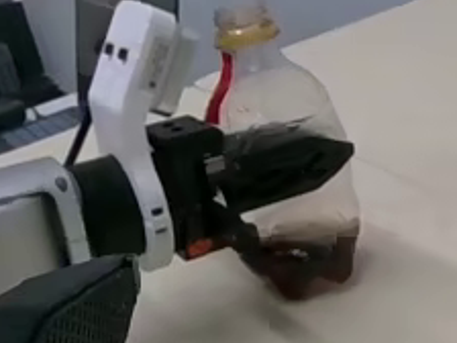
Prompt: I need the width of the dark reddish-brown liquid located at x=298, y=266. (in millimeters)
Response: My estimate is 31 mm.

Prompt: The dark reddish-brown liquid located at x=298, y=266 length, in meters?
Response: Estimated 0.053 m.

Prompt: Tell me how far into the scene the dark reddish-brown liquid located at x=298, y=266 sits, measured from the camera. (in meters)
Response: 0.425 m from the camera.

